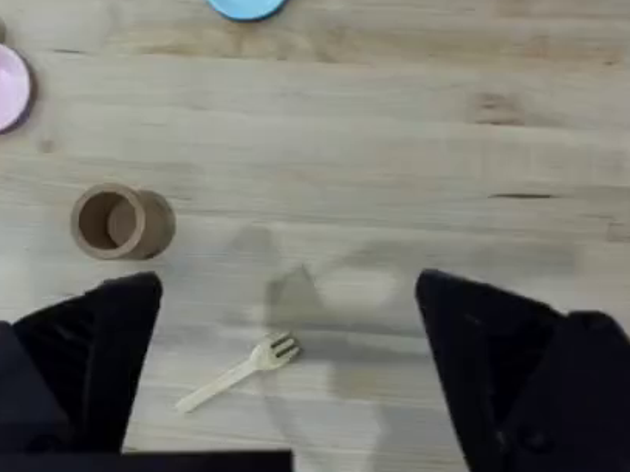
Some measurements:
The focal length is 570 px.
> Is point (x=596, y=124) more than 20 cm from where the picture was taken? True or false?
True
